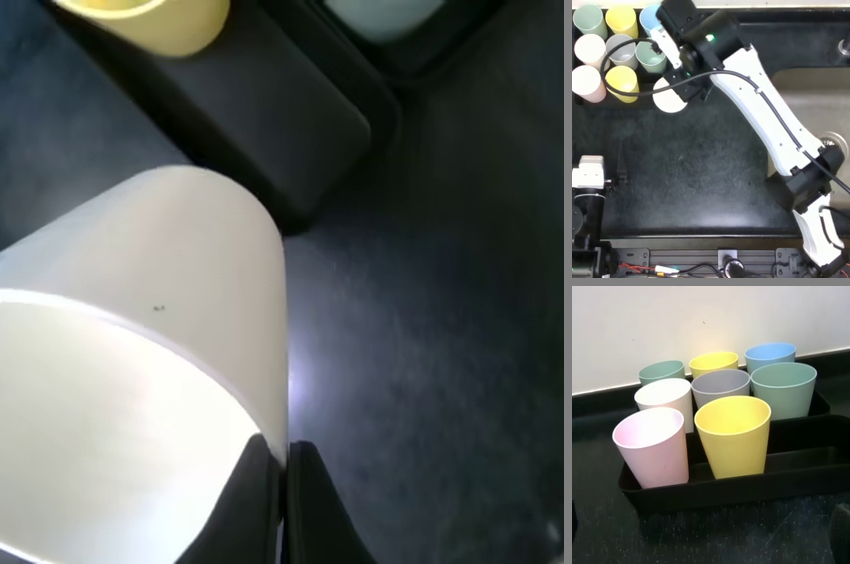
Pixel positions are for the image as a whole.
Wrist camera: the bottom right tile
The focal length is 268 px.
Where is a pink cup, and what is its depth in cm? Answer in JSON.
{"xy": [650, 446], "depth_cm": 25.1}
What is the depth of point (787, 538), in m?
0.24
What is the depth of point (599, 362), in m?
0.52
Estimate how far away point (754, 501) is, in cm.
28.5
